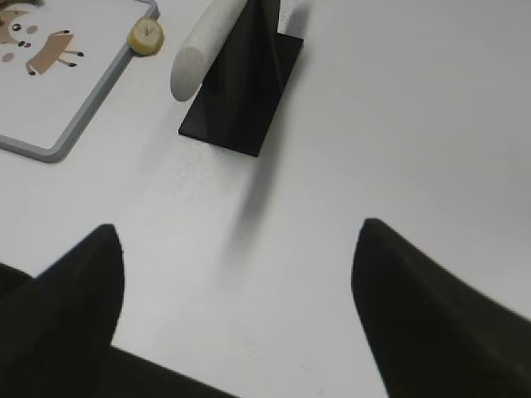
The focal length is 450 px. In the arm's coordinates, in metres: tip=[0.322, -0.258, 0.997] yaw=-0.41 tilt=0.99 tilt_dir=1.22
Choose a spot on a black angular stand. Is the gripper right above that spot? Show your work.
Black angular stand: at (256, 83)
Where the gripper would land: (267, 374)
Error right in the image ~ 0.002 m
Error up in the image ~ 0.256 m
Image right, in the arm's axes = (cos(yaw), sin(yaw)) = (cos(-0.41), sin(-0.41)) = (0.917, -0.399)
Image up, in the arm's axes = (-sin(yaw), cos(yaw)) = (0.399, 0.917)
Move = error right * image right + error up * image up = 0.002 * (0.917, -0.399) + 0.256 * (0.399, 0.917) = (0.104, 0.234) m
New position = tip + move = (0.322, -0.258) + (0.104, 0.234) = (0.426, -0.024) m
Length of the move = sqrt(0.104**2 + 0.234**2) = 0.256 m
Lined up (within 0.02 m)? 0.256 >= 0.02, so no
